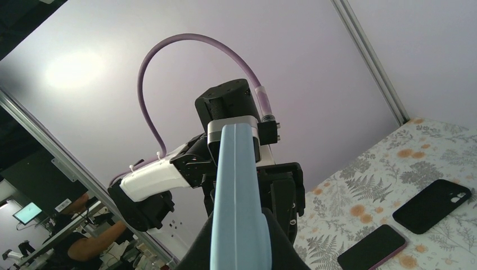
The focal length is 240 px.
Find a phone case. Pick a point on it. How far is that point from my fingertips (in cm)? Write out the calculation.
Where the fingertips would meet: pixel (244, 223), depth ≈ 9.5 cm
Phone case: pixel (444, 194), depth ≈ 53.9 cm
Forward = object depth − fingertip depth = 53.9 − 9.5 = 44.4 cm
Right of the fingertips ≈ 46.0 cm
Down from the fingertips ≈ 9.5 cm
Straight-line distance = √(forward² + right² + down²) = √(44.4² + 46.0² + 9.5²) = 64.6 cm
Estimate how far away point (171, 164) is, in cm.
36.7
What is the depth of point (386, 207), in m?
0.613
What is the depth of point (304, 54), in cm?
79.9
